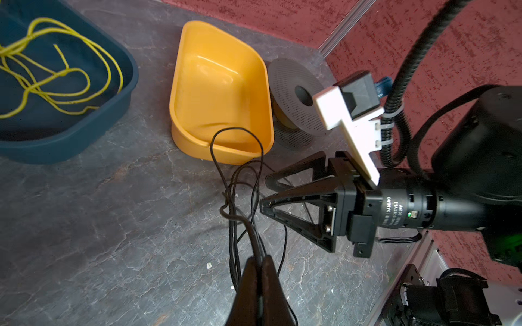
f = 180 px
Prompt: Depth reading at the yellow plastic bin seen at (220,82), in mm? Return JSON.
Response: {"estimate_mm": 387}

